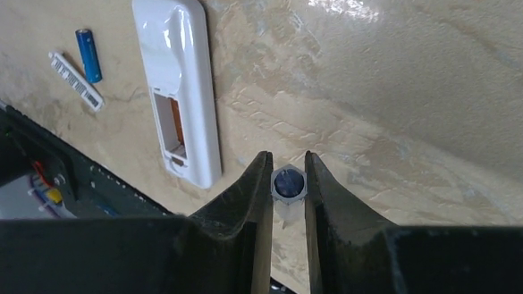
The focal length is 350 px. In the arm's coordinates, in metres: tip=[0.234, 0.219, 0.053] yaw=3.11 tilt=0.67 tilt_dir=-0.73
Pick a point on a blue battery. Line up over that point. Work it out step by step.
Blue battery: at (84, 35)
Going straight down, the gripper lands at: (335, 118)
Gap right in the picture ~ -0.204 m
Gap up in the picture ~ 0.021 m
Picture right, in the arm's axes = (cos(yaw), sin(yaw)) = (cos(3.11), sin(3.11)) = (-1.000, 0.032)
Picture up, in the arm's axes = (-sin(yaw), cos(yaw)) = (-0.032, -1.000)
Move = gap right * picture right + gap up * picture up = -0.204 * (-1.000, 0.032) + 0.021 * (-0.032, -1.000) = (0.203, -0.028) m
New position = tip + move = (0.234, 0.219) + (0.203, -0.028) = (0.437, 0.191) m
Length of the move = sqrt(0.203**2 + (-0.028)**2) = 0.205 m
Lined up before the move (within 0.02 m)? 0.205 >= 0.02, so no
